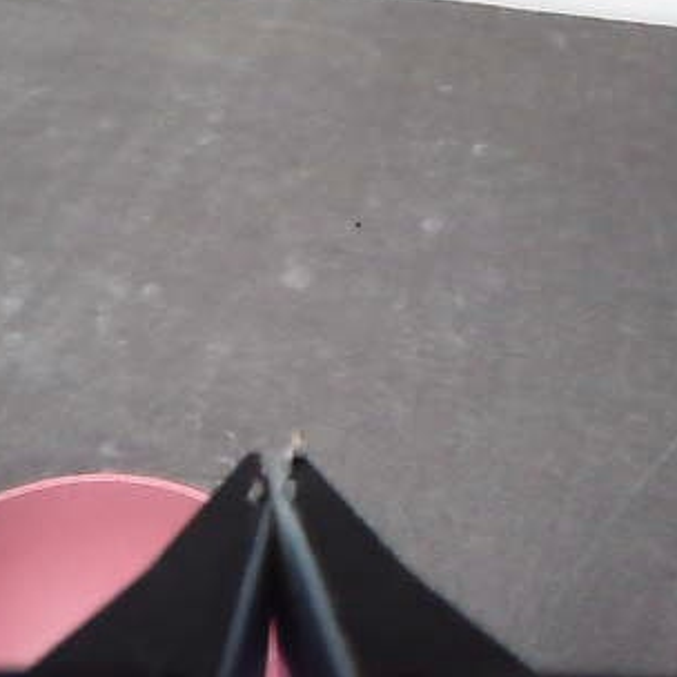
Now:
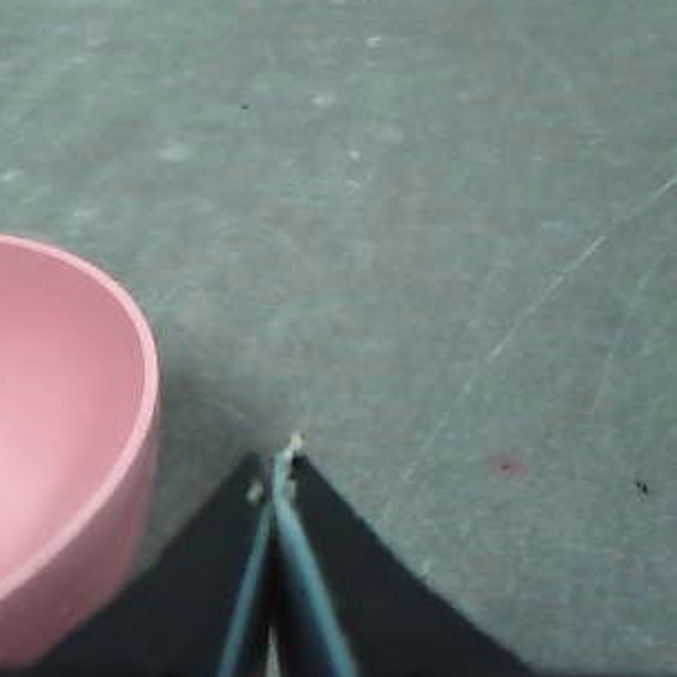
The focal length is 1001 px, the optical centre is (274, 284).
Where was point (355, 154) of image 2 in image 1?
[460, 302]
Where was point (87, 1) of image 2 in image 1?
[206, 58]
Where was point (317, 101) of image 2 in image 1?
[425, 226]
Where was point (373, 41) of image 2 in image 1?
[478, 149]
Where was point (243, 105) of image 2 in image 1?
[357, 224]
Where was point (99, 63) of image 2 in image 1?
[221, 148]
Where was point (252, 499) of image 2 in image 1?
on the gripper
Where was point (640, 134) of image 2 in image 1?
out of view
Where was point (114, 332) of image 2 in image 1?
hidden
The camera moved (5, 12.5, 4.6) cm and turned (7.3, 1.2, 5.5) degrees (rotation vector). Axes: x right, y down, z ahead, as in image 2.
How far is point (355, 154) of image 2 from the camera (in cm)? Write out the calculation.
Same point in image 1: (460, 302)
Lens distortion: small
With the camera's turn undone = (460, 302) rotated by (-7.3, -1.2, -5.5) degrees = (447, 413)
Shift in y = 413 − 154 = 259 px
Pixels from centre = 413 − 284 = 129 px
Depth = (focal length × move down − pixels from centre × move ahead) / shift = (1001 × 12.5 − 129 × 4.6) / 259 = (12512.5 − 593.4) / 259 = 11919.1 / 259 = 46.0 cm
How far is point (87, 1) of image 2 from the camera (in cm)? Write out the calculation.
Same point in image 1: (206, 58)
Lens distortion: small
With the camera's turn undone = (206, 58) rotated by (-7.3, -1.2, -5.5) degrees = (172, 197)
Shift in y = 197 − 1 = 196 px
Pixels from centre = 197 − 284 = -87 px
Depth = (focal length × move down − pixels from centre × move ahead) / shift = (1001 × 12.5 − (-87) × 4.6) / 196 = (12512.5 − (-400.2)) / 196 = 12912.7 / 196 = 65.9 cm
